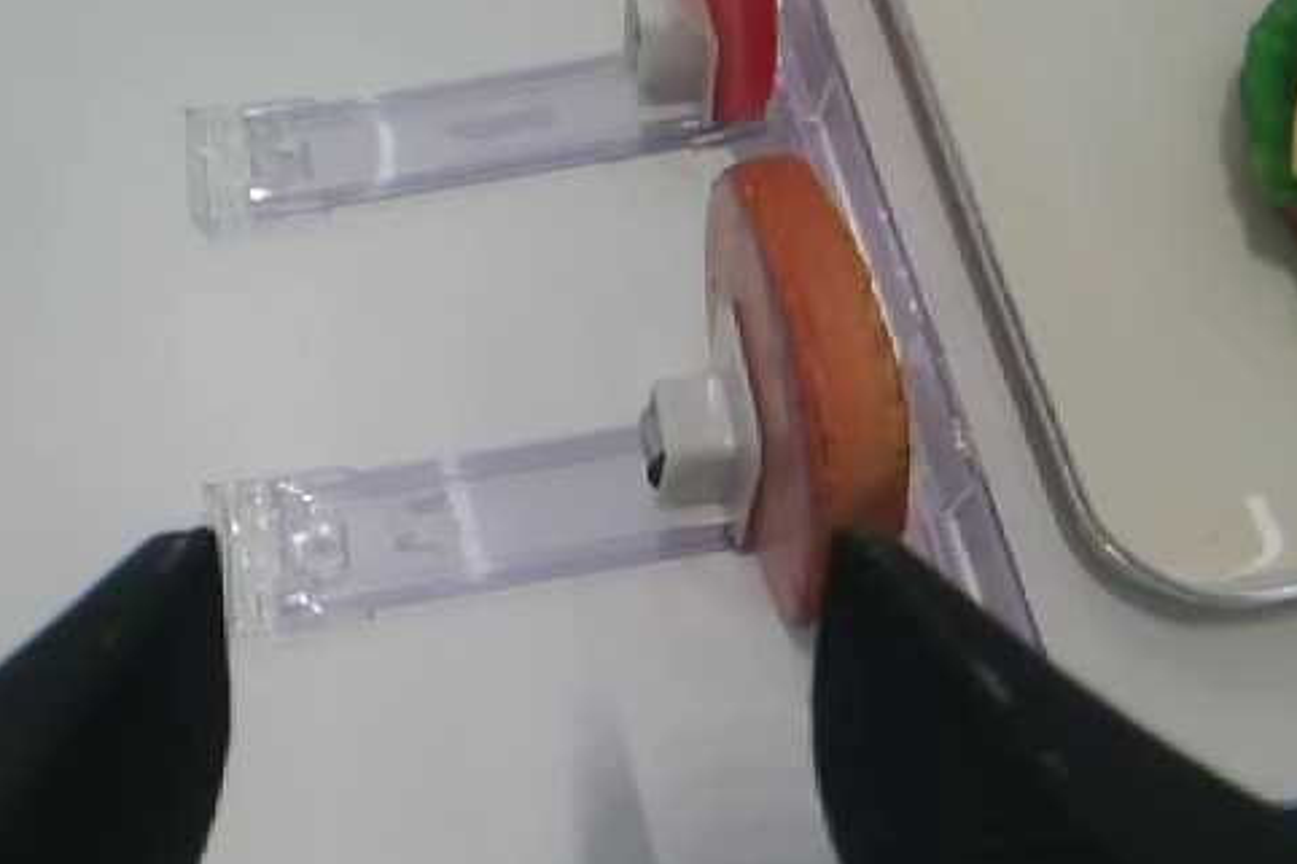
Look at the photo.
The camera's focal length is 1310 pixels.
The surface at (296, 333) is 0 mm above the tabletop.
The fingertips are 192 mm off the tabletop.
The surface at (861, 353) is 97 mm above the tabletop.
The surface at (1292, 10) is 24 mm above the tabletop.
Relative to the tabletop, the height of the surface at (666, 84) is 17 mm.
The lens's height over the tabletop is 311 mm.
